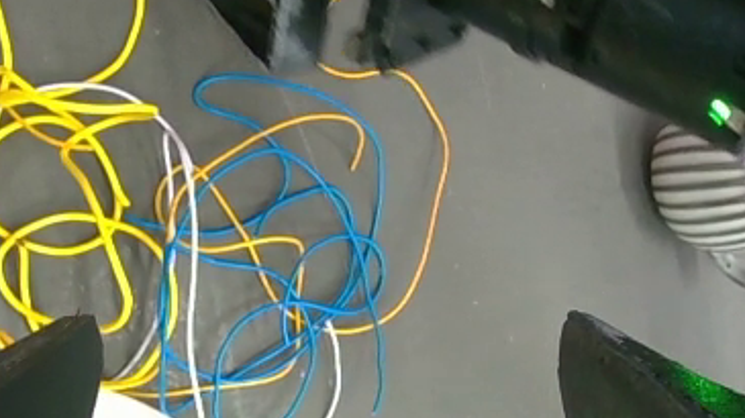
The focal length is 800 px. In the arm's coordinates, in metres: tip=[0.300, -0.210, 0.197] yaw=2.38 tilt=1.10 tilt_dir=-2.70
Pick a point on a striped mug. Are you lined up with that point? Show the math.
Striped mug: at (723, 200)
Spot straight below the gripper: (46, 328)
Error right in the picture ≈ 0.373 m
Error up in the picture ≈ 0.074 m
Picture right, in the arm's axes = (cos(yaw), sin(yaw)) = (cos(2.38), sin(2.38)) = (-0.724, 0.690)
Picture up, in the arm's axes = (-sin(yaw), cos(yaw)) = (-0.690, -0.724)
Move = error right × picture right + error up × picture up = 0.373 × (-0.724, 0.690) + 0.074 × (-0.690, -0.724) = (-0.321, 0.204) m
Goal = tip + move = (0.300, -0.210) + (-0.321, 0.204) = (-0.021, -0.006) m
Distance to move = √((-0.321)² + 0.204²) = 0.380 m
Lined up (within 0.02 m)? 0.380 ≥ 0.02, so no
